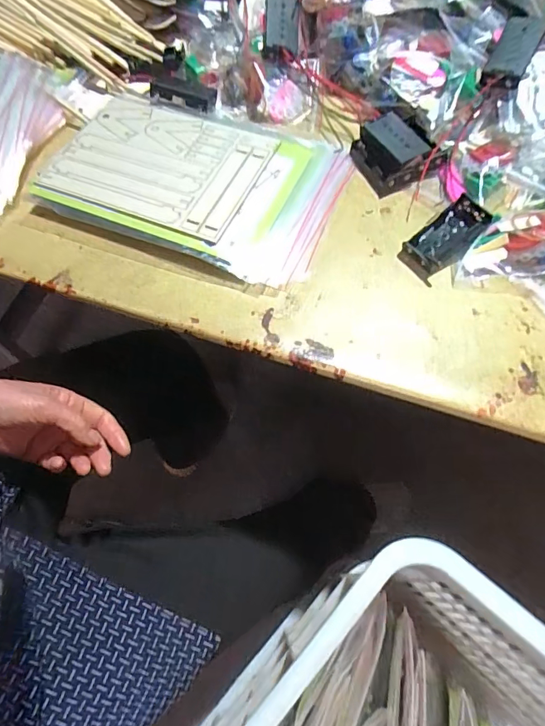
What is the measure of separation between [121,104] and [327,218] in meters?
0.233

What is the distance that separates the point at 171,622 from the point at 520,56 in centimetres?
59.5

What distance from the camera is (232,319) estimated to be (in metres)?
0.335

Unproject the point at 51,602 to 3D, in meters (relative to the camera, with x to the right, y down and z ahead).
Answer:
(-0.203, 0.220, 0.383)

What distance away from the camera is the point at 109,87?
1.488ft

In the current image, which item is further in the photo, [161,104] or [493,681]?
[493,681]

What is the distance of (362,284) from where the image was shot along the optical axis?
0.351 metres

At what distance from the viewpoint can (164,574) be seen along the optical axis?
480 millimetres

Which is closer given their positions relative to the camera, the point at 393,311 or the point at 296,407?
the point at 393,311

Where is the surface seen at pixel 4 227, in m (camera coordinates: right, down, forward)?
(-0.238, -0.120, 0.380)

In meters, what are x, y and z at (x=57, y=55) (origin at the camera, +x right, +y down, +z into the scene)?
(-0.224, -0.319, 0.454)

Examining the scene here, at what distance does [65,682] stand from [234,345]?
0.331 m

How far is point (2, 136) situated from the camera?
388 mm

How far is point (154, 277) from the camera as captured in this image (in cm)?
35.1

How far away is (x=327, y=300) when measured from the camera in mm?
344

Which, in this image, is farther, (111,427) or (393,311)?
(111,427)

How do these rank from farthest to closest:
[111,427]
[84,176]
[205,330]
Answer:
[111,427]
[84,176]
[205,330]

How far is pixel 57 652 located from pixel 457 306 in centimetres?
44.5

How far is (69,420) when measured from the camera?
0.377 metres

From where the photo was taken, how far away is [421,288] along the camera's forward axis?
1.149 feet

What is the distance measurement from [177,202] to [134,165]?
0.065m

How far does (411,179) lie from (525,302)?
0.469 ft

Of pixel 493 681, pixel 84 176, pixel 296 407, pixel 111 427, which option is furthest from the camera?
pixel 296 407
